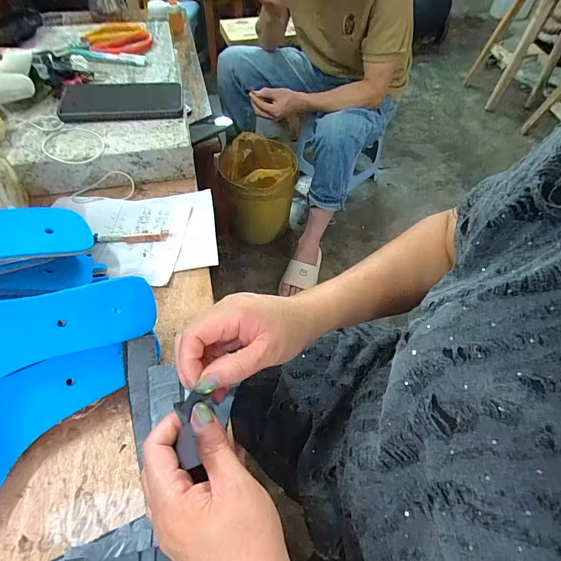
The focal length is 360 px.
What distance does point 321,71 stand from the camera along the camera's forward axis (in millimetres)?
1172

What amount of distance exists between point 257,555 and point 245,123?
1.438 metres

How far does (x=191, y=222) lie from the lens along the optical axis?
1.511 ft

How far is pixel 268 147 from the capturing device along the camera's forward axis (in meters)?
1.243

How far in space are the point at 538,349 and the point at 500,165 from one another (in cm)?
196.4

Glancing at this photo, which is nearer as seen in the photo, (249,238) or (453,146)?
(249,238)

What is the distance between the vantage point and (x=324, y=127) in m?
0.968

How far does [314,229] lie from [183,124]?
73.0 centimetres

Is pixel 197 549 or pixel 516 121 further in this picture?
pixel 516 121

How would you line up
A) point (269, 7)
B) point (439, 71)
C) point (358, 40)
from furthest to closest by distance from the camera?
point (439, 71) > point (358, 40) > point (269, 7)

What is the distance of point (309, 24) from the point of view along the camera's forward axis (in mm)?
1028

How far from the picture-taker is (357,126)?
3.315 feet

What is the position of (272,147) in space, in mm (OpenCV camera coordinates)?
(-27, -463, 1242)

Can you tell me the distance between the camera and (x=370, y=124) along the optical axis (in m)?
1.042

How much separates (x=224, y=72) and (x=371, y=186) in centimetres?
76.0

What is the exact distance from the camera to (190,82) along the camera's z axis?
108.5 cm

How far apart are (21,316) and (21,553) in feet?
0.580

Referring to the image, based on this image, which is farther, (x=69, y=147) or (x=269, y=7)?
(x=269, y=7)

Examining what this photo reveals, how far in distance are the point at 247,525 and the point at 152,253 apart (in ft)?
1.013

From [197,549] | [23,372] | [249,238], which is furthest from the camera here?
[249,238]

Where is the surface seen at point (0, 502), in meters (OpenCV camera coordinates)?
(-0.222, 0.176, 0.282)

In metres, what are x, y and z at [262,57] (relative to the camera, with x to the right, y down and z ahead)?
(-0.058, -0.725, 1.156)

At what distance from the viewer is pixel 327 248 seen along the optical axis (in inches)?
53.59
